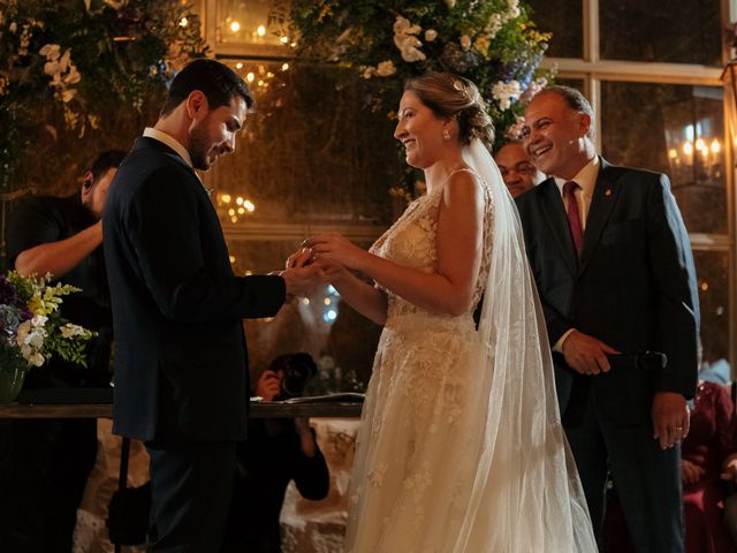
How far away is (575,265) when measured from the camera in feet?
10.6

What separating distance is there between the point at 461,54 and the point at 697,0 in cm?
163

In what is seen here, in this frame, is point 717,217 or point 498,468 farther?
point 717,217

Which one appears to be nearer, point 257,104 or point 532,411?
point 532,411

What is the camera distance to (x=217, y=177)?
4551 mm

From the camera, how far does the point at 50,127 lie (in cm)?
432

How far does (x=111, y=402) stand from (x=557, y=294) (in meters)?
1.53

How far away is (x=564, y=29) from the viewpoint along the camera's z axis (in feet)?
16.1

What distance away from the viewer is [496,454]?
287 centimetres

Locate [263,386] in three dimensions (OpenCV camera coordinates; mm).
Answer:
(-427, 446, 3975)

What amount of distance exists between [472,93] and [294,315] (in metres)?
1.70

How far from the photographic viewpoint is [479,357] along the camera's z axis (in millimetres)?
2936

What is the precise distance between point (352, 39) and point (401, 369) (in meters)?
1.82

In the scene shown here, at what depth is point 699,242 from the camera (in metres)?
4.91

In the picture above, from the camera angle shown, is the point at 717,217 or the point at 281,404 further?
the point at 717,217

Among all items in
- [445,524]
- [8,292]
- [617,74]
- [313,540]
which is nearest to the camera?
[445,524]

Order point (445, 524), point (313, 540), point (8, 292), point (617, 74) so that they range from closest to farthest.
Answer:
point (445, 524), point (8, 292), point (313, 540), point (617, 74)

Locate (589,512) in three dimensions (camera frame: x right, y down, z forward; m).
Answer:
(0.70, 0.75, 3.11)

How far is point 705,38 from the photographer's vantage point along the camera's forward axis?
4969 mm

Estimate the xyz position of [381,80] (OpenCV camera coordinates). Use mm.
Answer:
(59, -872, 4355)

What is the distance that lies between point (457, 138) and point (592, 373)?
0.85 m

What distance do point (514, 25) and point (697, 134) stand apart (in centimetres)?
131

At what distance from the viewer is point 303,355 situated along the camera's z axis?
4031 mm
